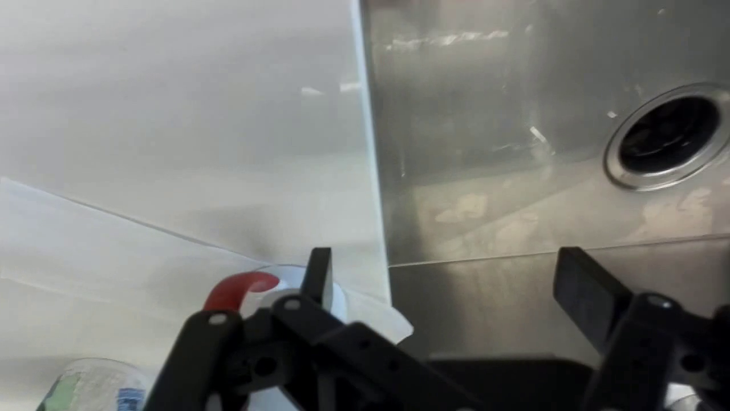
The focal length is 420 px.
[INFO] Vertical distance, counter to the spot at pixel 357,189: 0.0 centimetres.
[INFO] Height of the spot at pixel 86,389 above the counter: 2.3 centimetres.
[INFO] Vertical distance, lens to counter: 16.2 centimetres.
